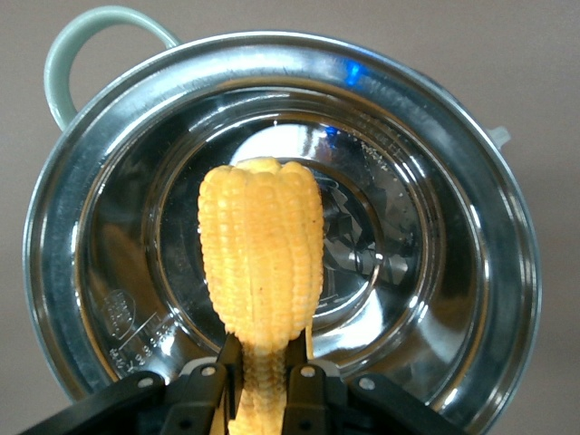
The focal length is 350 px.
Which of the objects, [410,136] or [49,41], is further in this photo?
[49,41]

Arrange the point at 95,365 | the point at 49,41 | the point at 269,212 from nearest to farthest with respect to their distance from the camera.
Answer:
1. the point at 269,212
2. the point at 95,365
3. the point at 49,41

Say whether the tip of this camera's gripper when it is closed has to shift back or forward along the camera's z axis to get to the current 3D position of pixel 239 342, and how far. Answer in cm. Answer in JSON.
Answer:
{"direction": "back", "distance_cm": 2.1}

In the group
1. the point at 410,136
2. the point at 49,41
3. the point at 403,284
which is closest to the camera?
the point at 410,136

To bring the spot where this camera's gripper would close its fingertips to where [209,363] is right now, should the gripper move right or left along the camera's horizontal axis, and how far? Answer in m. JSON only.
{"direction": "left", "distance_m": 0.018}

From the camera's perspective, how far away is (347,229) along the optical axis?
0.25 metres

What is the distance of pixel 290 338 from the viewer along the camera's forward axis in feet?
0.46

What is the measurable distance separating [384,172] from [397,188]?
0.01 m

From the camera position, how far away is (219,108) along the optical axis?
185 mm

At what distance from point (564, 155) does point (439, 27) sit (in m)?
0.13

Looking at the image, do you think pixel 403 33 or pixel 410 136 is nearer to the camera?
pixel 410 136

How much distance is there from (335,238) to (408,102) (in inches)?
5.03

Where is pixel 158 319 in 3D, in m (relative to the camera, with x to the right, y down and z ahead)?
(-0.086, 0.065, 0.225)

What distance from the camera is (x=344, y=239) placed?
0.827ft

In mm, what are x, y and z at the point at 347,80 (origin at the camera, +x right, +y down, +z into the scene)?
(22, -56, 142)

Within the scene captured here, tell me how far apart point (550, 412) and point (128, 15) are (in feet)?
1.38

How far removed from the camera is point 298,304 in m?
0.14

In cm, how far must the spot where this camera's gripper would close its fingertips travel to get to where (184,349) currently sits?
9.3

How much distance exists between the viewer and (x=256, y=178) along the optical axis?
0.13 meters

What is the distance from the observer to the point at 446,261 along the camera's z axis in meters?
0.21

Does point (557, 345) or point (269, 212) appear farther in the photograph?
point (557, 345)

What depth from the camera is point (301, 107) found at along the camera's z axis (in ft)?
0.65

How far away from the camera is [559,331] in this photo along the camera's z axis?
28.7 cm

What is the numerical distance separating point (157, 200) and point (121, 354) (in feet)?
0.30

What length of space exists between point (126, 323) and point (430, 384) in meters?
0.17

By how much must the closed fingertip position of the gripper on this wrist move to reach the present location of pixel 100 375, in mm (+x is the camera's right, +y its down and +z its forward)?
(-93, 25, 23)

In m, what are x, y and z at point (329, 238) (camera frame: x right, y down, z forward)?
(0.027, 0.014, 0.253)
